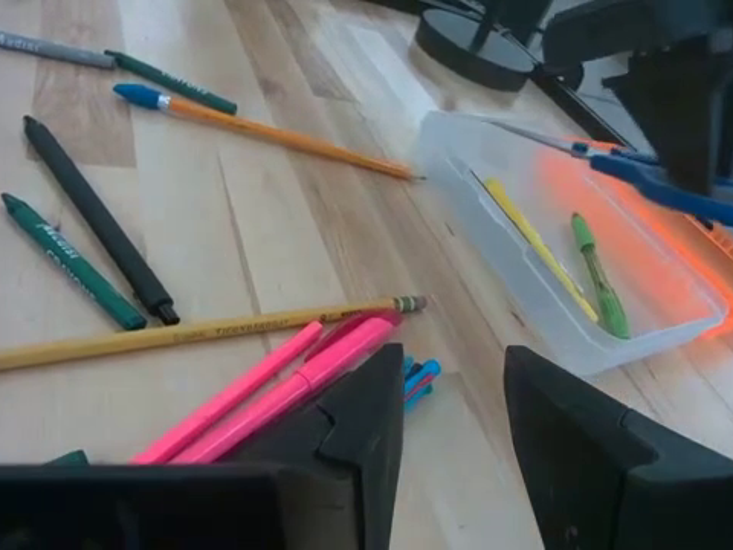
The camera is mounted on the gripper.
1. What's the depth of the black pen at (x=154, y=298) in this frame?
1) 0.113 meters
2) 0.198 meters
2
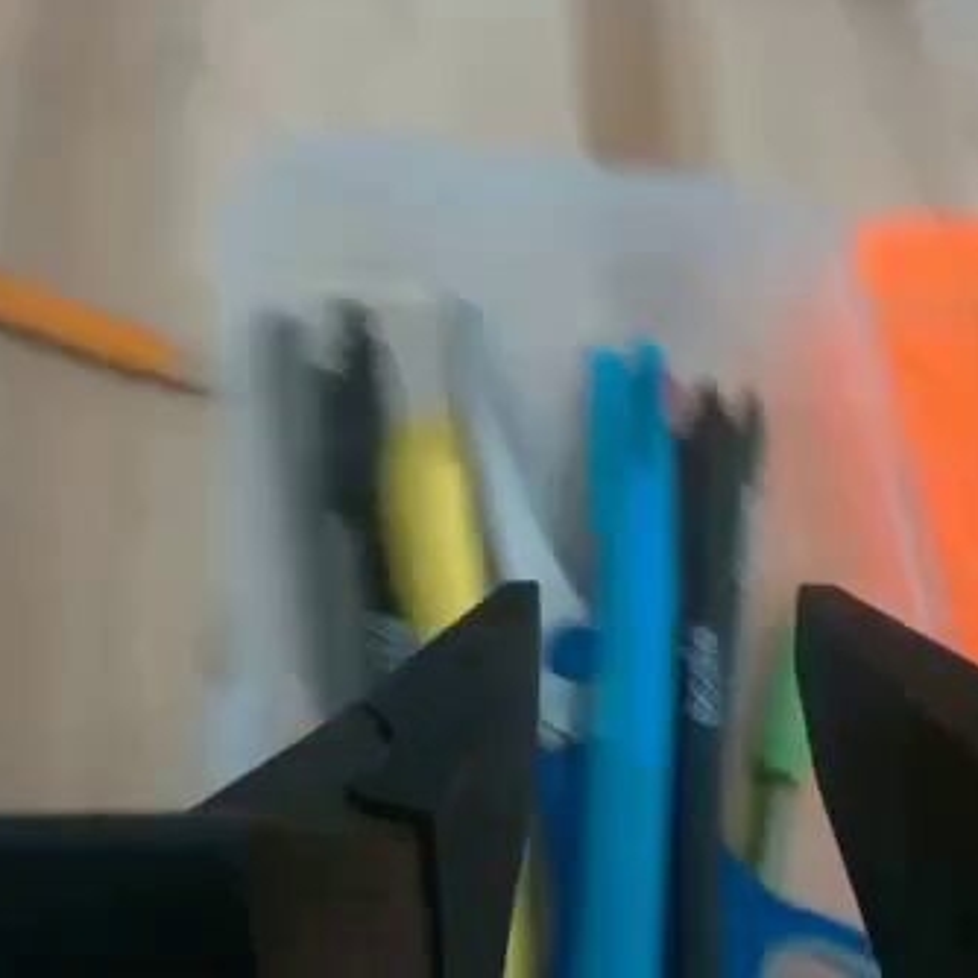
2. What's the depth of the black pen at (x=724, y=437) in this frame?
1) 0.211 meters
2) 0.141 meters
3) 0.095 meters
1
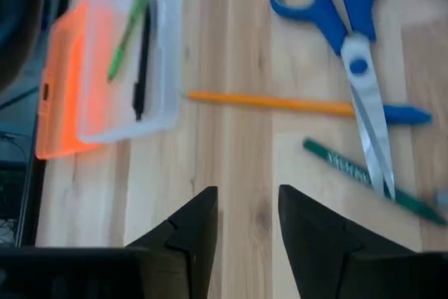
3. What's the depth of the green pencil at (x=417, y=207) in this frame?
1) 0.141 meters
2) 0.073 meters
1
